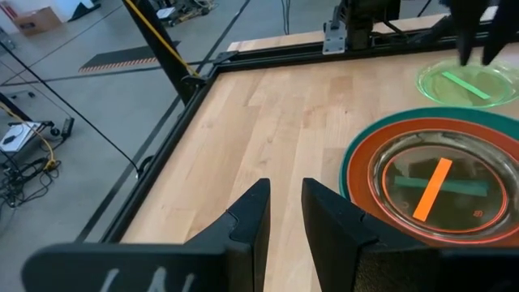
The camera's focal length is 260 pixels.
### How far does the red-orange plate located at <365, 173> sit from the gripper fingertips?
26.3 centimetres

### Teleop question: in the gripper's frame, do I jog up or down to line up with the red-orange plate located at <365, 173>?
down

